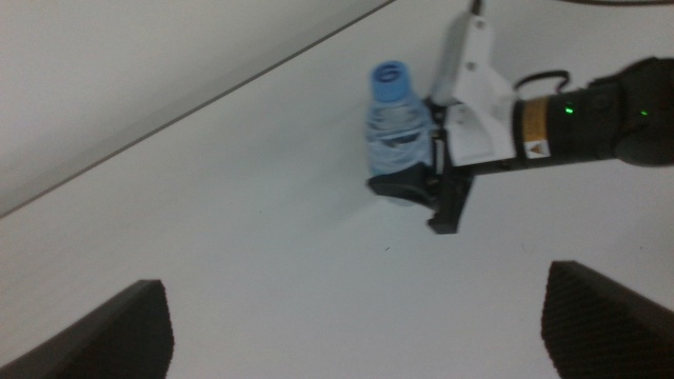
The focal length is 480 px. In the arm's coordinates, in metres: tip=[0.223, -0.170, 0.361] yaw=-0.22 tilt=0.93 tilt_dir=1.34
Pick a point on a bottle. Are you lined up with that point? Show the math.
Bottle: pixel (395, 126)
Where the gripper would land, going straight down: below the image
Error right in the image ≈ 0.046 m
Error up in the image ≈ 0.204 m
Image right, in the arm's axes = (cos(yaw), sin(yaw)) = (cos(-0.22), sin(-0.22)) = (0.976, -0.218)
Image up, in the arm's axes = (-sin(yaw), cos(yaw)) = (0.218, 0.976)
Move = error right × image right + error up × image up = 0.046 × (0.976, -0.218) + 0.204 × (0.218, 0.976) = (0.089, 0.189) m
New position = tip + move = (0.223, -0.170) + (0.089, 0.189) = (0.312, 0.019) m
Length of the move = √(0.089² + 0.189²) = 0.209 m
Lined up (within 0.02 m)? 0.209 ≥ 0.02, so no
